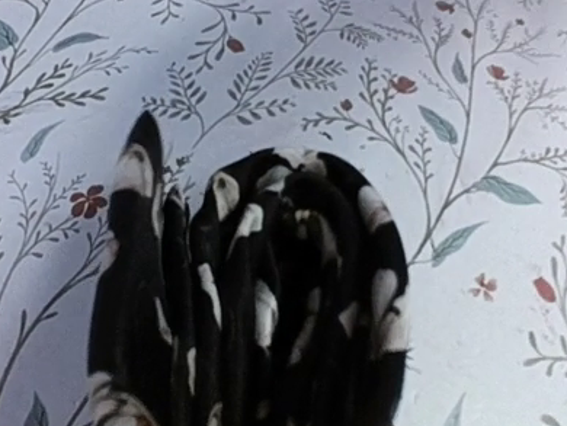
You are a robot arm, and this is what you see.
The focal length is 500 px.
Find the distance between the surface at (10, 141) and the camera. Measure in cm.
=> 17.9 cm
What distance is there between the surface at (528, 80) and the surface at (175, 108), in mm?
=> 174 mm
